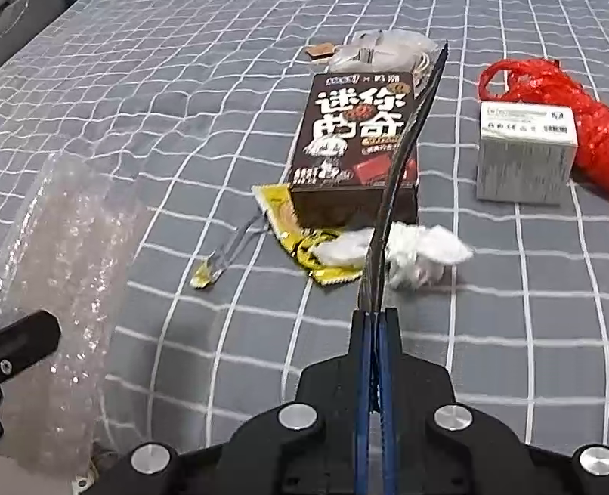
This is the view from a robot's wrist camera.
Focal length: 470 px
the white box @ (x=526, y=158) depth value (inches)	11.6
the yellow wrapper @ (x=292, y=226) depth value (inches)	13.7
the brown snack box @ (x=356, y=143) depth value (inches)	13.2
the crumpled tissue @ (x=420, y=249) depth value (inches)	10.8
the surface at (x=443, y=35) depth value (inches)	20.5
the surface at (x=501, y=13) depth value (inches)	21.8
